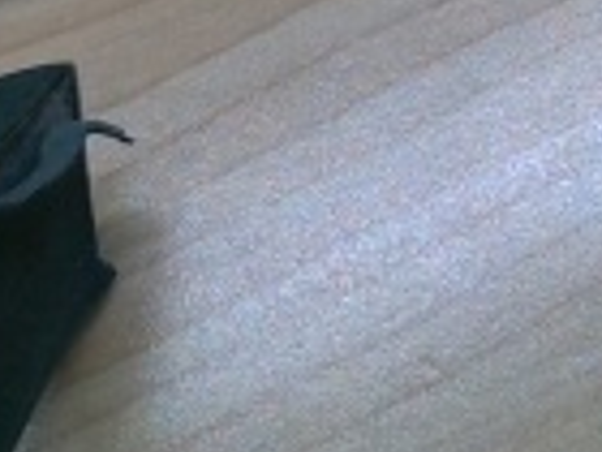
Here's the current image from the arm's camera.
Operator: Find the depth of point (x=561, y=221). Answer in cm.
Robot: Roughly 10.7 centimetres
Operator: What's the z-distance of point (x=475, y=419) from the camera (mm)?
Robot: Roughly 100 millimetres
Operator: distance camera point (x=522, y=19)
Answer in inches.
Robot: Roughly 4.6 inches
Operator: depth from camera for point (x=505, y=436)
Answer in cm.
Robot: Roughly 9.9 centimetres
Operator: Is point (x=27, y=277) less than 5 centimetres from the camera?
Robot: No
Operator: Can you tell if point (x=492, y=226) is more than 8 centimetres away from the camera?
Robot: Yes
